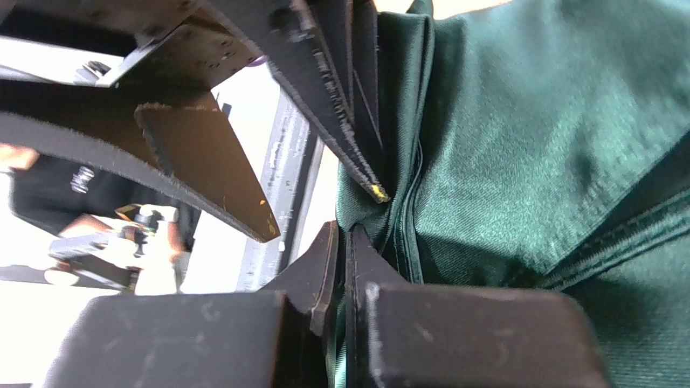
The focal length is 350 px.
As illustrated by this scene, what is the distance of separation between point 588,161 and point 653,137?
0.014m

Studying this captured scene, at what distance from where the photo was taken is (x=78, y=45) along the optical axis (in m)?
0.113

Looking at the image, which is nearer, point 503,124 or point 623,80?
point 623,80

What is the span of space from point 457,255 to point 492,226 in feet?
0.053

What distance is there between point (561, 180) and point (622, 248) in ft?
0.075

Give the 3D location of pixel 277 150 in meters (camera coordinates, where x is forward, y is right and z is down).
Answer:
(0.357, -0.065, -0.044)

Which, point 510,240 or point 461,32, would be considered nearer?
point 510,240

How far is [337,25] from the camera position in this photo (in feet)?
0.352

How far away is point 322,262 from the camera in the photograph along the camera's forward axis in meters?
0.099

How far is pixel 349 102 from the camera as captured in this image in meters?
0.111

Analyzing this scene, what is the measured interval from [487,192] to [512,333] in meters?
0.090

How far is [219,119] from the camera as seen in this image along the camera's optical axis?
6.57 inches

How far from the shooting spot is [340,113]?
0.357 feet

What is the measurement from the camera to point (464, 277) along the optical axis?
118 mm

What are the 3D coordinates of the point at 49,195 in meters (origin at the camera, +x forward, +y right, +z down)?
(0.979, -0.830, 0.007)

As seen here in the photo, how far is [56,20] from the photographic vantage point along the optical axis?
10.0cm

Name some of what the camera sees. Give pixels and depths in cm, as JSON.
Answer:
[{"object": "napkin", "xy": [518, 145], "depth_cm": 11.0}]

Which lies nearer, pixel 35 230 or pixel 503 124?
pixel 503 124
